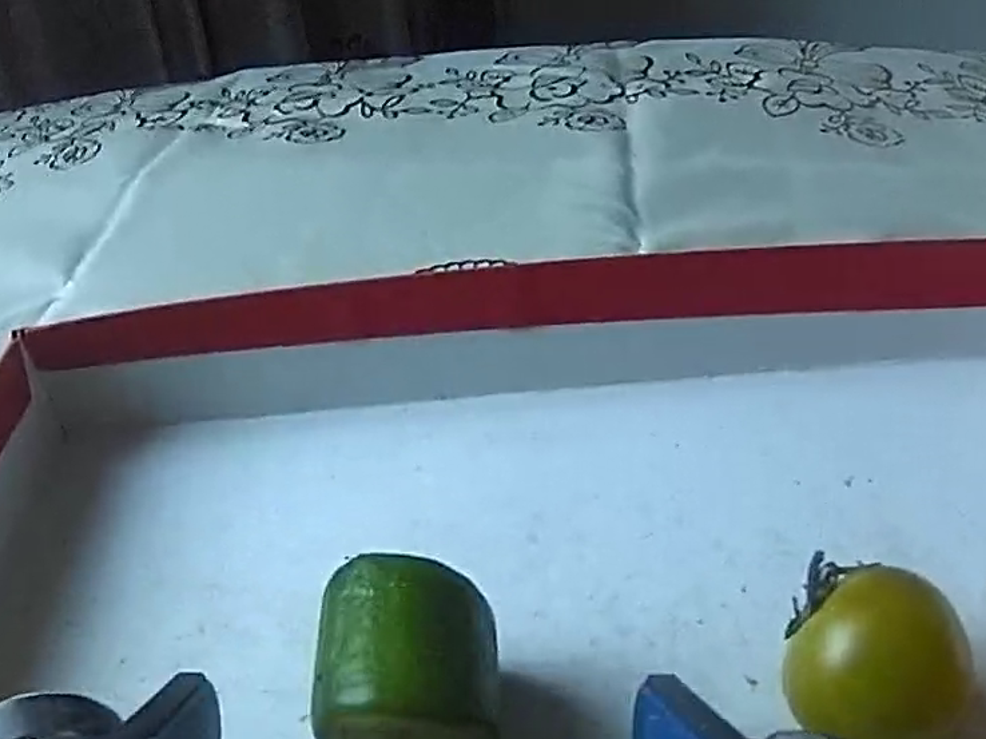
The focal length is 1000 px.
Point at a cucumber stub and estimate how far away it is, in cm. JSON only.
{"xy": [406, 650], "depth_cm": 16.0}
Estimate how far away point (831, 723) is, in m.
0.155
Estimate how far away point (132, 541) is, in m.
0.231
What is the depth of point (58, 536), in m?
0.235
